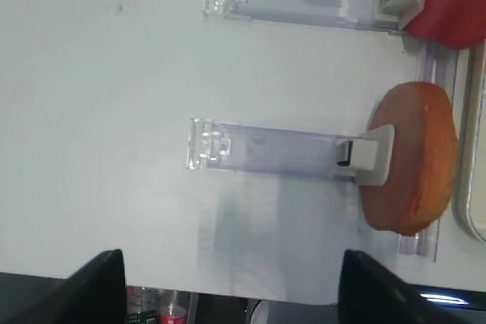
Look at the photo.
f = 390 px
Q: Can you tell me the distance from the gripper's fingers to the tray @ column 471, row 200? Use a full sentence.
A: Right now, the tray @ column 471, row 200 is 250 millimeters from the gripper tips.
